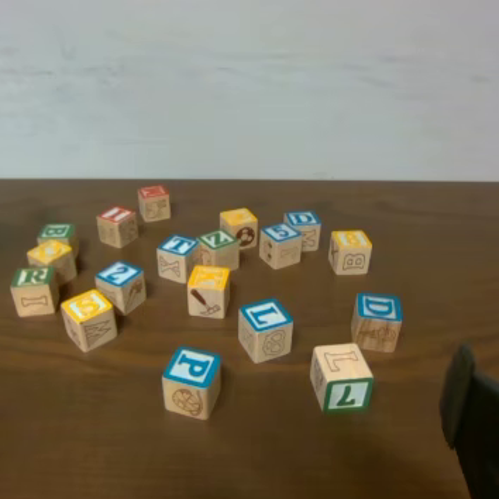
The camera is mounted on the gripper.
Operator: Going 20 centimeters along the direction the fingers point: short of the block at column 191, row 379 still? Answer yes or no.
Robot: No
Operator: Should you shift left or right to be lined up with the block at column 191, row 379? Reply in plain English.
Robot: Aligning the TCP with the block at column 191, row 379 requires a shift to the left.
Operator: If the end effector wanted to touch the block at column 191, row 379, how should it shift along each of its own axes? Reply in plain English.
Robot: In the gripper's frame, the offset from the fingertips to the block at column 191, row 379 is 1.3 centimeters left, 11.7 centimeters down and 15.1 centimeters forward.
